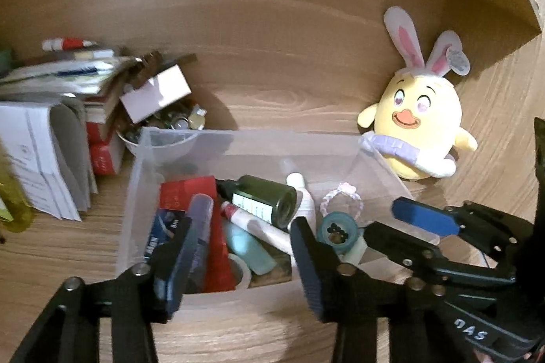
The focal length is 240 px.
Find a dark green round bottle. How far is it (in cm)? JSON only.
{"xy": [267, 199], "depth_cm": 20.6}
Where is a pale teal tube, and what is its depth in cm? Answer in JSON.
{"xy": [243, 244], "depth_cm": 19.8}
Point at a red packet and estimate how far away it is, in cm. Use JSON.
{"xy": [175, 196], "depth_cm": 21.8}
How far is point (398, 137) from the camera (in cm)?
30.1
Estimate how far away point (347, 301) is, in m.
0.060
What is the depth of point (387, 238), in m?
0.124
